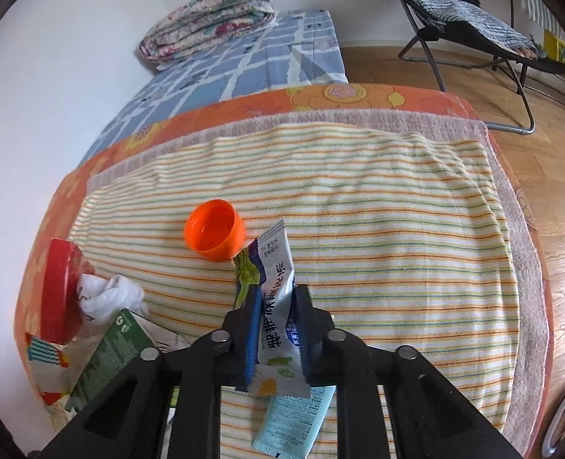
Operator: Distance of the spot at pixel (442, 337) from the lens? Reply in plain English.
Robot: The camera sees the spot at pixel (442, 337) at a depth of 110 mm.
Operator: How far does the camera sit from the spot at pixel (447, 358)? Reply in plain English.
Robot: The range from the camera to the spot at pixel (447, 358) is 102 mm.
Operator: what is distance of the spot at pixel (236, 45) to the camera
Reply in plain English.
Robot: The range from the camera to the spot at pixel (236, 45) is 694 mm.
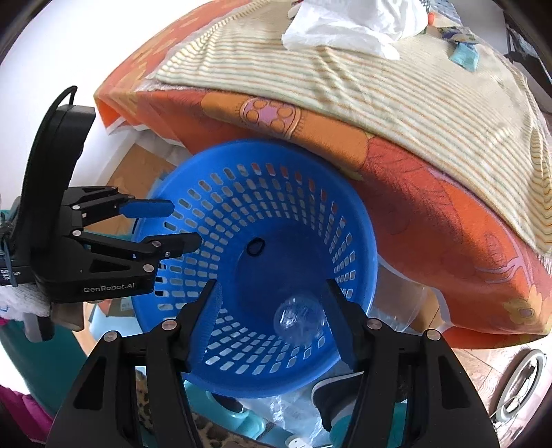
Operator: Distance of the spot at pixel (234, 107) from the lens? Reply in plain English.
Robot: The camera sees the spot at pixel (234, 107) at a depth of 157 mm.
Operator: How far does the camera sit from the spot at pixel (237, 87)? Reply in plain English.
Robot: The range from the camera to the spot at pixel (237, 87) is 159 mm.
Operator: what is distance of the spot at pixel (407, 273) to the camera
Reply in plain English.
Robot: The range from the camera to the spot at pixel (407, 273) is 231 mm.
